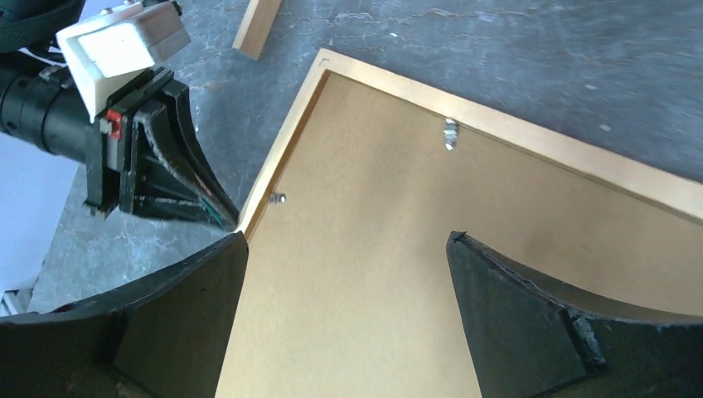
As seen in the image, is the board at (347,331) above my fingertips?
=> no
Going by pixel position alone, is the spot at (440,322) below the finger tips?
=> yes
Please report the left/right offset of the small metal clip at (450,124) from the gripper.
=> right: 67 millimetres
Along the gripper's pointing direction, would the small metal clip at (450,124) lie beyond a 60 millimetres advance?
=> yes
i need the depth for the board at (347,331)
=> ~254 millimetres
